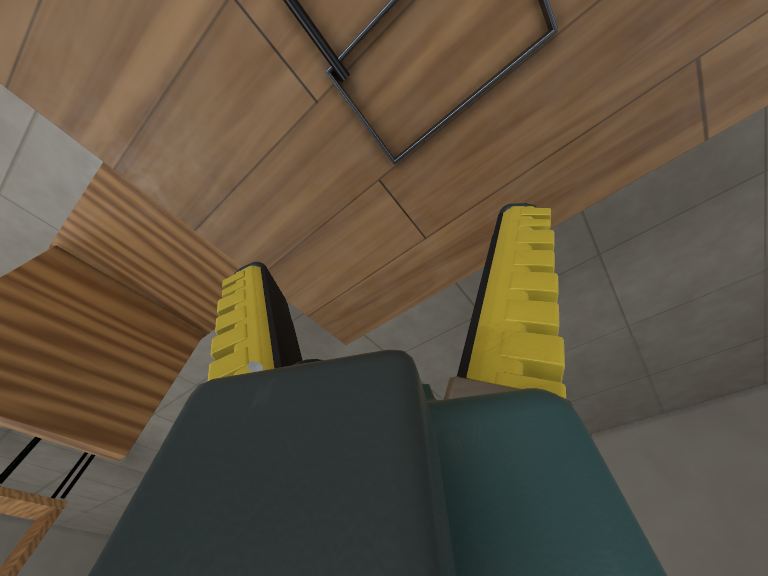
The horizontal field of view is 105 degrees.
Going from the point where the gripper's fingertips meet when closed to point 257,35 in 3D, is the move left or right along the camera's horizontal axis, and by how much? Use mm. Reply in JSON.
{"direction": "left", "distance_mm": 137}

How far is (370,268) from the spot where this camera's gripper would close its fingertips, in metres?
0.373

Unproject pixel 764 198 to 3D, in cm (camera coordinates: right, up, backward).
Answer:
(154.7, 36.4, -120.2)

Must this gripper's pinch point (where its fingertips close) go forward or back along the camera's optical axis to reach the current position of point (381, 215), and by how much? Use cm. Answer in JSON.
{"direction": "forward", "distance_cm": 31.1}

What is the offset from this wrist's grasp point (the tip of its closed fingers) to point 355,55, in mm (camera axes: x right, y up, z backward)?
(-31, 249, -192)

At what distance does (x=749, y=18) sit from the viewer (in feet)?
1.036

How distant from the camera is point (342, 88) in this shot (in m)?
0.346

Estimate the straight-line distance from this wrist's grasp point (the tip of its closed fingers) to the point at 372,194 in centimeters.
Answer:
31.7

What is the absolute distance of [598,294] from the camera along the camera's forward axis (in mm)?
1514

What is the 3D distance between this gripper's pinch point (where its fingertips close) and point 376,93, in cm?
30.8

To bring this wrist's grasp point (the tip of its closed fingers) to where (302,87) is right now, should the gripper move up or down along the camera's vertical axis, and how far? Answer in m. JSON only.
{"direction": "up", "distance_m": 0.226}

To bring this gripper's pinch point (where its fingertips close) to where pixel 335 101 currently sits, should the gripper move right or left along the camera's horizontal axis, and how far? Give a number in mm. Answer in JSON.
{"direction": "left", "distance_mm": 58}

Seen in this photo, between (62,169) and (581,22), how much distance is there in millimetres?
1653

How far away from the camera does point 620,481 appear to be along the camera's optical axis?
84.84 inches

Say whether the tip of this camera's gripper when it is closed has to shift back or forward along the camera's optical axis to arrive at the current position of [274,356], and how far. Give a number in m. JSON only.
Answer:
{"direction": "back", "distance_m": 0.052}

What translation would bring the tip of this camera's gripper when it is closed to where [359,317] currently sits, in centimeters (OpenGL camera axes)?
(-4.7, -7.2, -44.5)

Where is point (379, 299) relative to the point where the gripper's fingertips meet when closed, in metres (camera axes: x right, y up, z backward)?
(-0.007, -0.035, -0.416)

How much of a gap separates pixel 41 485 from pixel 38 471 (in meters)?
0.432

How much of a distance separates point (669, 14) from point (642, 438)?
2.893 metres

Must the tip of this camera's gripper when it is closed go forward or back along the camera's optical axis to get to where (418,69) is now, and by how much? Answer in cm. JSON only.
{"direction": "forward", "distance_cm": 20.0}
